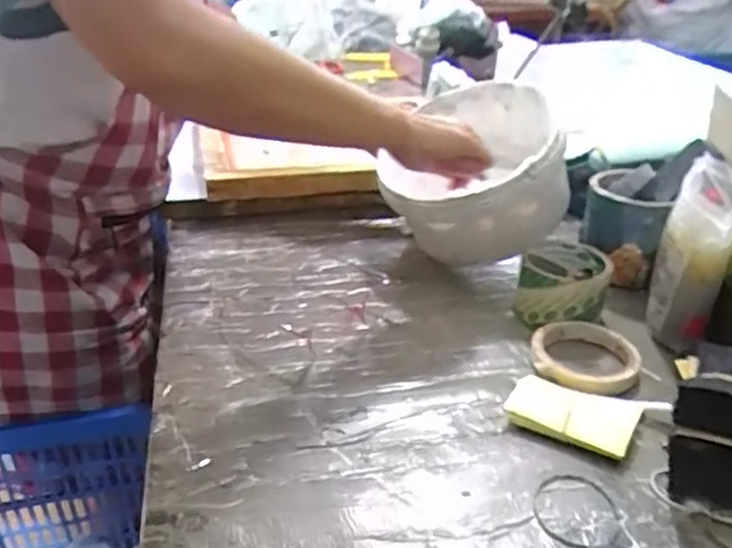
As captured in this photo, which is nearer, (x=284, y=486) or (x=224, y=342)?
(x=284, y=486)

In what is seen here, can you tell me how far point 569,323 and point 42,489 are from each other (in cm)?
67.1

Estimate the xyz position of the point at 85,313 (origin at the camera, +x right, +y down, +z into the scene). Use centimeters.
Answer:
(-31.2, 4.4, 72.0)

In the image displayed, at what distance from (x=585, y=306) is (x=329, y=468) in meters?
0.308

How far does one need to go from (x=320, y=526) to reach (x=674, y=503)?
24.7 cm

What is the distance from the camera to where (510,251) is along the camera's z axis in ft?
2.418

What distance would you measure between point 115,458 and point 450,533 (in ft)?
1.750

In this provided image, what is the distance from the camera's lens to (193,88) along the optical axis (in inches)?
16.32

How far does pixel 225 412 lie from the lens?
541mm

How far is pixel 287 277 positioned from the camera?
73.7 centimetres

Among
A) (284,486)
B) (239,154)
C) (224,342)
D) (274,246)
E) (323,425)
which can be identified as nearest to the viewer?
(284,486)

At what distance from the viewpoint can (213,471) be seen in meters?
0.481

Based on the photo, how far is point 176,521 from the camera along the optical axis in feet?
1.444

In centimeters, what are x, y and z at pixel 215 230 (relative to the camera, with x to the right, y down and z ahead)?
(-19.3, -5.6, 83.2)

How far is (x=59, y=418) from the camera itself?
0.780 m

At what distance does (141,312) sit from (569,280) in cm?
52.3

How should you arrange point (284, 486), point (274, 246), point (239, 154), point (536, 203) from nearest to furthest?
point (284, 486), point (536, 203), point (274, 246), point (239, 154)

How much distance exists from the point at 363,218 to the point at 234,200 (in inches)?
6.74

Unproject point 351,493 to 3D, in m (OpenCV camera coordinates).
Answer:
(-0.011, 0.157, 0.467)

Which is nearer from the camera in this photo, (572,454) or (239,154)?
(572,454)

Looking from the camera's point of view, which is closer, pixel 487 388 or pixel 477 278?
pixel 487 388

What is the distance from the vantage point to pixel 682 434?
1.502 feet

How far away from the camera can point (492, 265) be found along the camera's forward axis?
2.468ft
